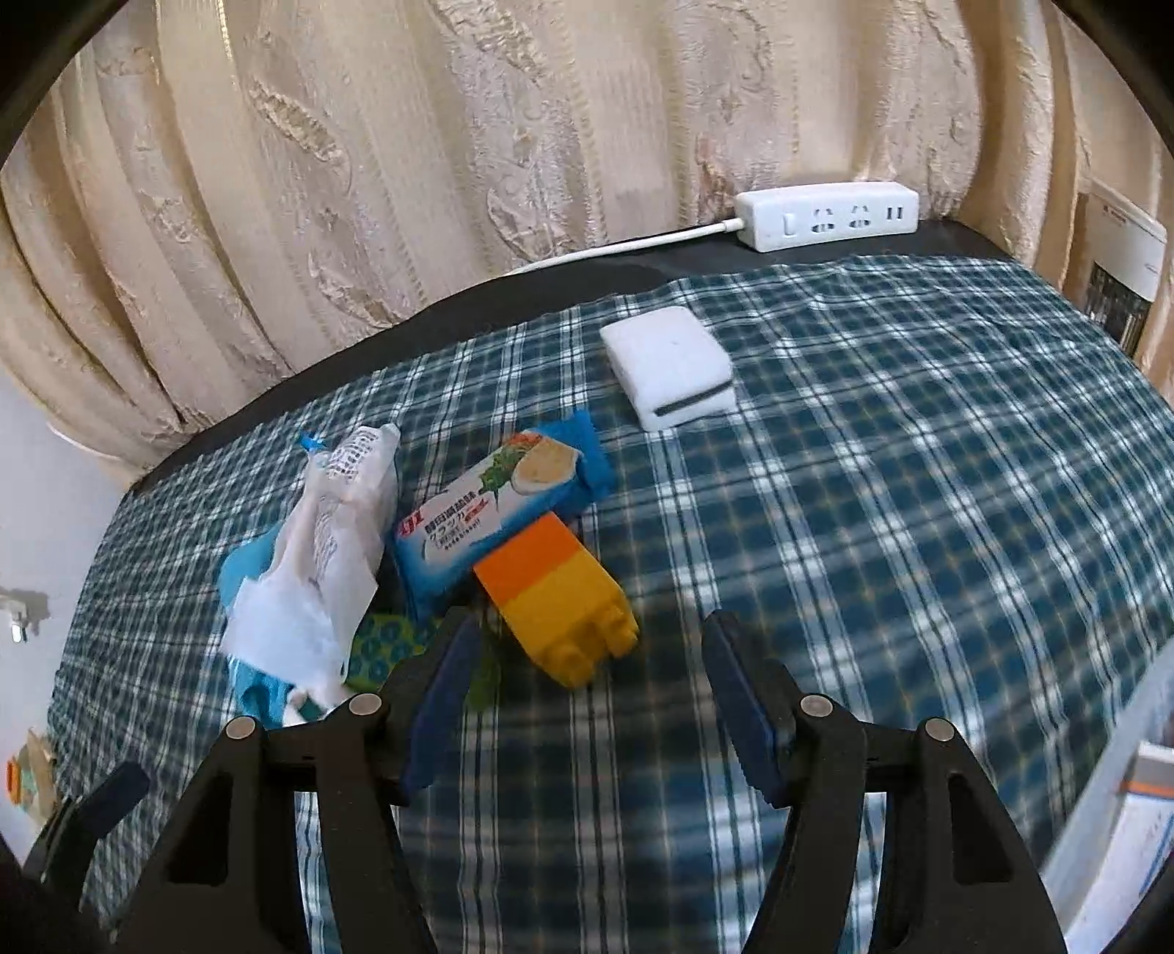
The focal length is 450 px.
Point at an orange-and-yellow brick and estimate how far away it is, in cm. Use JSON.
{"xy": [558, 594], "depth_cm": 12.6}
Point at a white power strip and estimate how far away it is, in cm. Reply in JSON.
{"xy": [830, 213], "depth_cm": 27.2}
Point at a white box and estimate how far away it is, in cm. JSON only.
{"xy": [672, 367], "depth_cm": 18.3}
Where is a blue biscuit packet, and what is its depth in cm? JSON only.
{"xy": [500, 506], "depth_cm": 16.6}
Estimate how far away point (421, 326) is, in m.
0.34
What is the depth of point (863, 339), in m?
0.20
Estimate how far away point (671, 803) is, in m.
0.11
